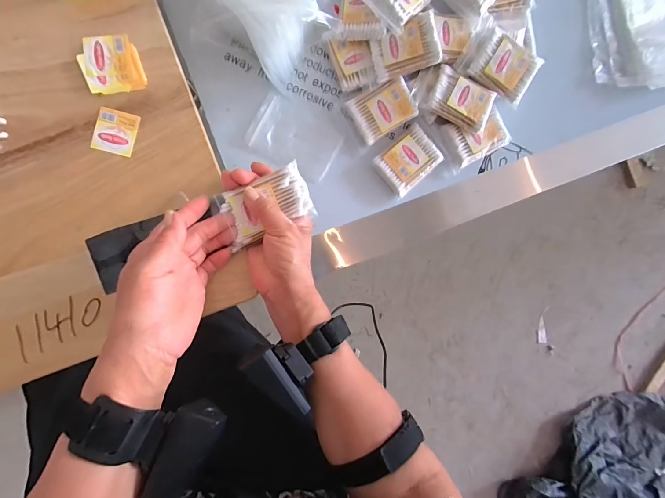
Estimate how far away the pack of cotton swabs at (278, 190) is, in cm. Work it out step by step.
Opposite edges: (208, 216), (301, 175)
Physical span ≈ 10.2 cm
Span in pixels = √((301 - 208)² + (216 - 175)²) = 102 px
Focal length ≈ 340 px
Distance = focal length · physical span / span in pixels = 340 · 10.2 / 102 = 34.0 cm
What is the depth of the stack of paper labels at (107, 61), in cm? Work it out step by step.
Opposite edges: (78, 64), (142, 64)
Physical span ≈ 6.3 cm
Span in pixels = 142 - 78 = 64 px
Distance = focal length · physical span / span in pixels = 340 · 6.3 / 64 = 33.5 cm
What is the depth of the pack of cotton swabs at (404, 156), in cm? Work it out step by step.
Opposite edges: (385, 180), (430, 139)
Physical span ≈ 7.6 cm
Span in pixels = √((430 - 385)² + (180 - 139)²) = 61 px
Distance = focal length · physical span / span in pixels = 340 · 7.6 / 61 = 42.4 cm
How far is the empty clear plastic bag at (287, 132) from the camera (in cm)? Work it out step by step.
Opposite edges: (254, 116), (335, 159)
Physical span ≈ 11.1 cm
Span in pixels = √((335 - 254)² + (159 - 116)²) = 92 px
Distance = focal length · physical span / span in pixels = 340 · 11.1 / 92 = 41.0 cm
